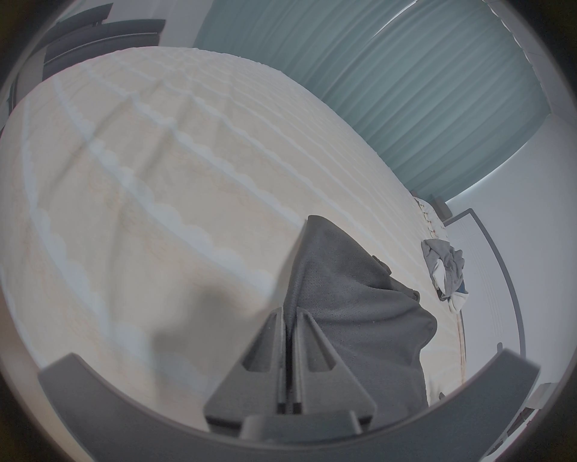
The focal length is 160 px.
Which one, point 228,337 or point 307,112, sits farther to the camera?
point 307,112

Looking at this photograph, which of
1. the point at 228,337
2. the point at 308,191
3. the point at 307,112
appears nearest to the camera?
the point at 228,337

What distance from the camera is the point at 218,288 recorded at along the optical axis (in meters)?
0.094

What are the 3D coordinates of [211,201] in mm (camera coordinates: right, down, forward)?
(-63, -24, 120)

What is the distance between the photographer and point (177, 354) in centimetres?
6.0

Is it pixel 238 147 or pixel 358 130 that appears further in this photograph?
pixel 358 130

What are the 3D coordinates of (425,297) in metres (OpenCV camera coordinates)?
(0.355, 0.172, 0.300)

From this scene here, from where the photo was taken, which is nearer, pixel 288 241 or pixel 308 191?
pixel 288 241

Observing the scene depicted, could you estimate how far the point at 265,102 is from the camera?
0.944 feet

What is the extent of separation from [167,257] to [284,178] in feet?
0.493

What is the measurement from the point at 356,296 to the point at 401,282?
0.189 m

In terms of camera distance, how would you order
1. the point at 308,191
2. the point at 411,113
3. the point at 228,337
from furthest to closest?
1. the point at 411,113
2. the point at 308,191
3. the point at 228,337

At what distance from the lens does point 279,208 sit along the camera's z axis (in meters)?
0.159

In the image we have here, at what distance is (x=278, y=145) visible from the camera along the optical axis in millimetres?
220

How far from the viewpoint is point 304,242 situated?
0.139 metres

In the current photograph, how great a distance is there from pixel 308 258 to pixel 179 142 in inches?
6.70

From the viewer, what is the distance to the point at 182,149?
0.410 feet

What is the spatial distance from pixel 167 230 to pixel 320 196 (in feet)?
0.604

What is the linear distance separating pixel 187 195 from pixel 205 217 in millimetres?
25

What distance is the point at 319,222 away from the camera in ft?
0.514

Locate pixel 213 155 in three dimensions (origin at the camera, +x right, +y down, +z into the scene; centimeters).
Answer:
(-7.6, -7.8, 14.2)

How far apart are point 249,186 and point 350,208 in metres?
0.174

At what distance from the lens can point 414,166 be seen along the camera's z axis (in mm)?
1178
